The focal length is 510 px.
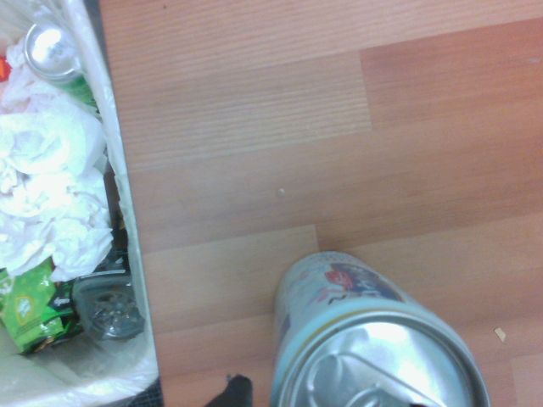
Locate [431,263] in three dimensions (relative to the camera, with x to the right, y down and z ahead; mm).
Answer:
(85, 32, 277)

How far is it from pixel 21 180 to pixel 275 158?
292 millimetres

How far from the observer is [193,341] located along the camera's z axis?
27.7 cm

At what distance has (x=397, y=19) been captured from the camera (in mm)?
278

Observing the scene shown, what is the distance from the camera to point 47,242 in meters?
0.432

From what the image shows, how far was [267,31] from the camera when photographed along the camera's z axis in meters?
0.279

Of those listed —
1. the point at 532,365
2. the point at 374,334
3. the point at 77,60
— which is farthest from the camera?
the point at 77,60

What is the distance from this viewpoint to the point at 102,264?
42.5cm

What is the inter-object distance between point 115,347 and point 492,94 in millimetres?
323

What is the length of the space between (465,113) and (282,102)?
9.8 cm

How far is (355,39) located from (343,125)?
0.154 feet

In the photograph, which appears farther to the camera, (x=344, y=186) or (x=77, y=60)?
(x=77, y=60)

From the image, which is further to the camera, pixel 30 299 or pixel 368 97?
pixel 30 299

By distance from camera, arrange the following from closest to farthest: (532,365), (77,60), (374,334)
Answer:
(374,334) < (532,365) < (77,60)

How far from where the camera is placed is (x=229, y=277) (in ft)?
0.910

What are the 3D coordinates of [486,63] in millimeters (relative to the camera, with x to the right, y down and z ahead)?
(115, -75, 277)

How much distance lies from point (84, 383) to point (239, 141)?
0.713 ft

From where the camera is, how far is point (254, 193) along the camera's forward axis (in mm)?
278

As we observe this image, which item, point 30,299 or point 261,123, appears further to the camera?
point 30,299

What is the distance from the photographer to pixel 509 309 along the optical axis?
0.276 meters

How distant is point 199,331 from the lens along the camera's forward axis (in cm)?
27.7

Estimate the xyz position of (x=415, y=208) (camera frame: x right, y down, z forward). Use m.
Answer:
(0.077, 0.002, 0.277)

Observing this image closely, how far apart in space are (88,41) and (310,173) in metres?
0.190
